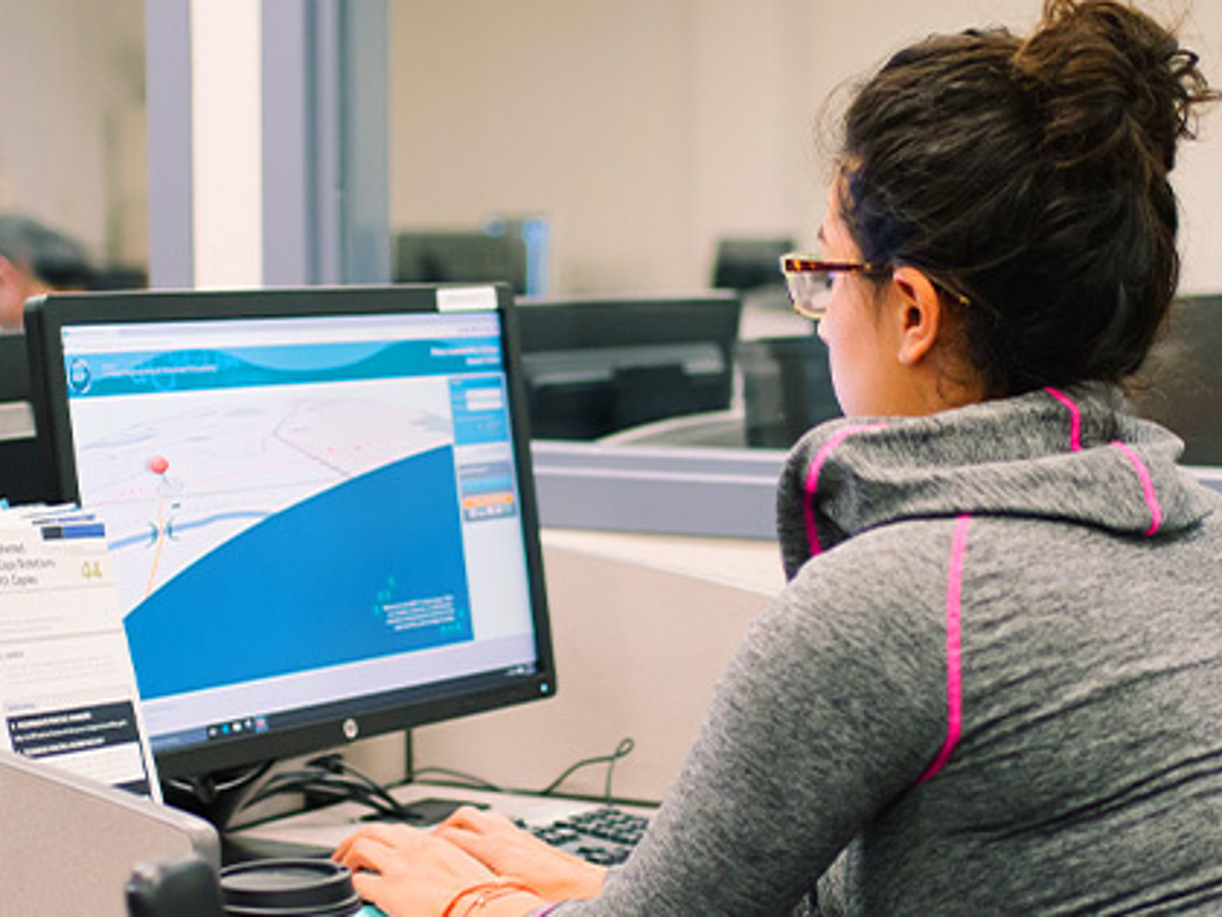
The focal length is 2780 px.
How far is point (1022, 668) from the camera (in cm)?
173.1
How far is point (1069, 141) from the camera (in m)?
1.829
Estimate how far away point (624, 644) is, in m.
2.687
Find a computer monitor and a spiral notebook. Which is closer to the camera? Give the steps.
Computer monitor: pixel (306, 510), depth ≈ 236.6 cm
Spiral notebook: pixel (4, 641), depth ≈ 197.3 cm
Depths: 197.3 < 236.6
Answer: spiral notebook
